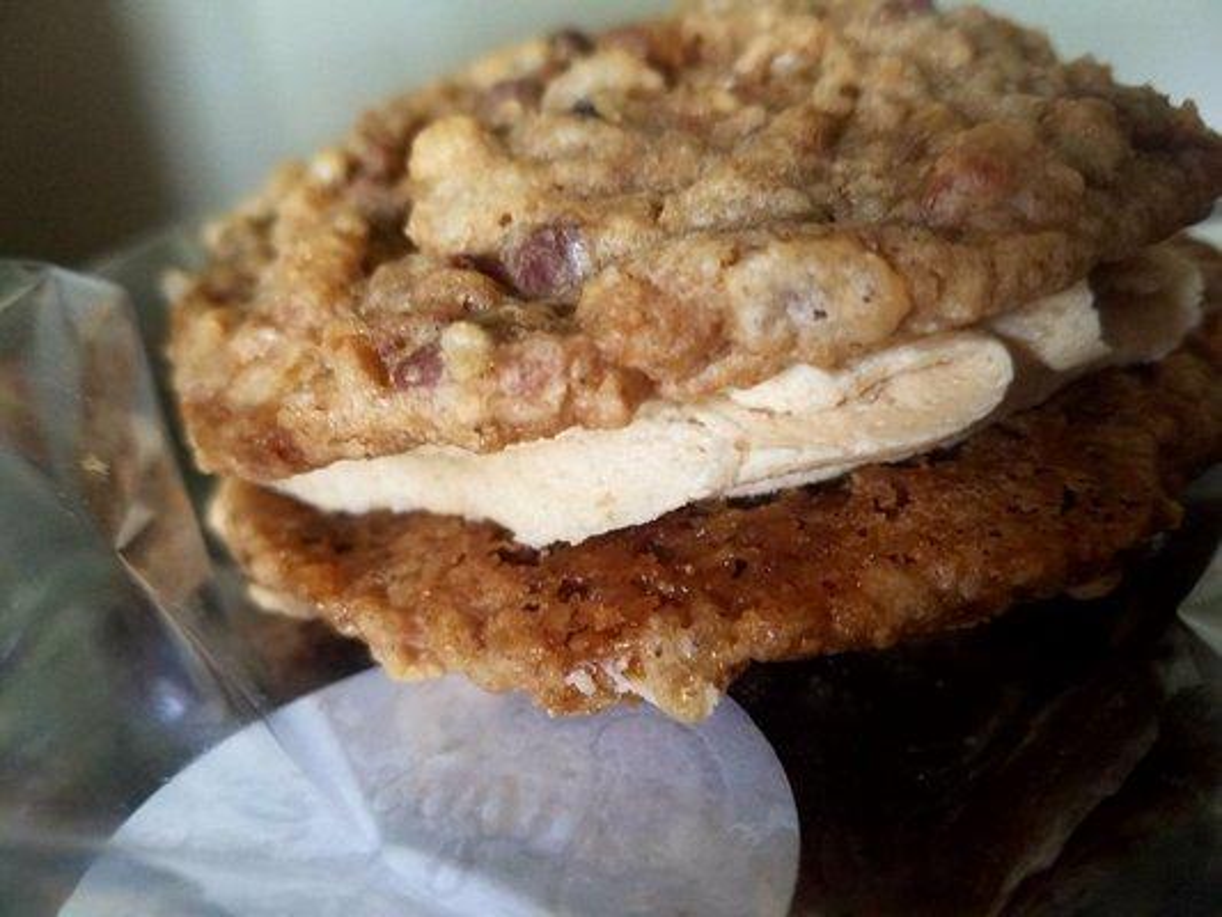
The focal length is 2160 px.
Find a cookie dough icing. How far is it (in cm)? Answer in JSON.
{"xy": [771, 425], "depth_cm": 17.9}
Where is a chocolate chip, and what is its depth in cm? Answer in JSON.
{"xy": [549, 262], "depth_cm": 18.4}
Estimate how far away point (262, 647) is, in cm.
23.1
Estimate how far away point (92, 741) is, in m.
0.20
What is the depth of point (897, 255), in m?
0.17
